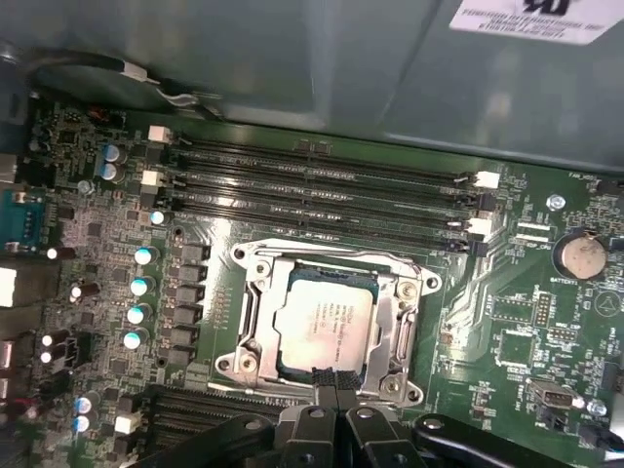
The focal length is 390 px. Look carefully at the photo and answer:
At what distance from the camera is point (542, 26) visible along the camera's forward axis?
0.260 ft

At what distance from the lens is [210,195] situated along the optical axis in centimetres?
19.0

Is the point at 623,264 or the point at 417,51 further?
the point at 623,264

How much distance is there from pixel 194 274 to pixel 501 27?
6.14 inches

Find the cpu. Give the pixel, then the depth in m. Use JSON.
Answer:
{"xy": [325, 329], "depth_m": 0.183}

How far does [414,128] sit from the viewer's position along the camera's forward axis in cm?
16.4

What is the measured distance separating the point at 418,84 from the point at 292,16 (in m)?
0.046

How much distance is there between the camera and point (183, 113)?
0.189m

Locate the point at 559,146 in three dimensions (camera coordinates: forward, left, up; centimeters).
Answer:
(15.9, -10.3, 3.8)

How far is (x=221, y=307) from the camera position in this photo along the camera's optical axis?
192mm

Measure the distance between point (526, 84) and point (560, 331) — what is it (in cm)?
13.4

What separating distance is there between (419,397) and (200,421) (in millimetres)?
108

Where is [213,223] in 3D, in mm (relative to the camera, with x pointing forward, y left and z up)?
(192, 49, 8)

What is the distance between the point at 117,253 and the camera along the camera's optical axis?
0.638 ft

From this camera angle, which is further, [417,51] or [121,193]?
[121,193]

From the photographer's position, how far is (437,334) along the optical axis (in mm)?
189

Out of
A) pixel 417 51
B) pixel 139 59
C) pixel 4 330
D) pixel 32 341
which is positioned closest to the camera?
pixel 417 51

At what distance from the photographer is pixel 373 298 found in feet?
0.599
